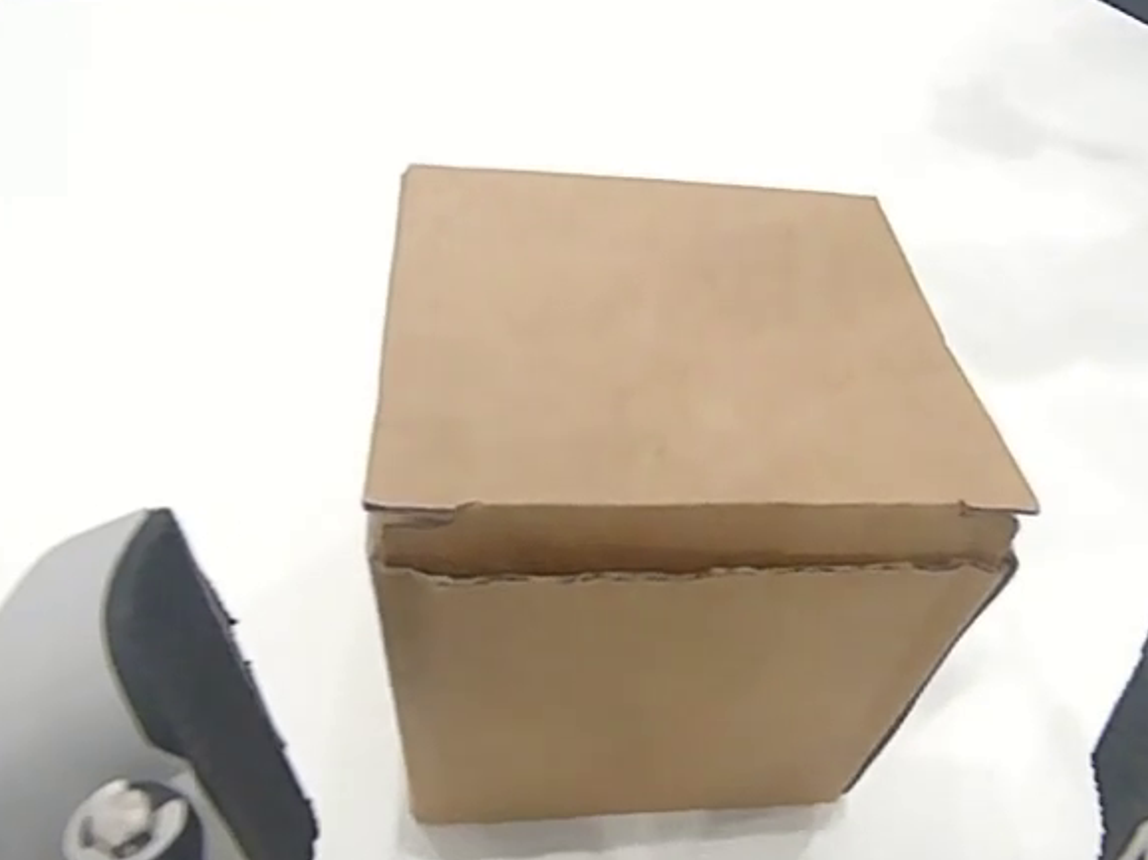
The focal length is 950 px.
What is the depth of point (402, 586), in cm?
11.3
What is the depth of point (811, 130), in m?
0.34
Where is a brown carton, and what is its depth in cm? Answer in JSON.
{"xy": [690, 477], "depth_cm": 11.7}
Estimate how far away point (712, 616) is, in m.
0.13
